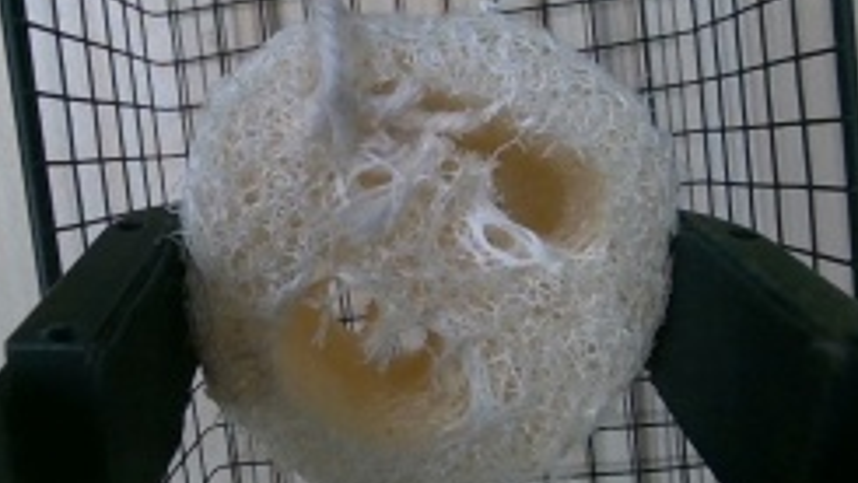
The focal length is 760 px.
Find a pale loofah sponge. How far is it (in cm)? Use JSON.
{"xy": [429, 197], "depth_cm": 7.3}
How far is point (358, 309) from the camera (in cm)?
7.5
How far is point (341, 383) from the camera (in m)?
0.077
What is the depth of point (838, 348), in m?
0.064
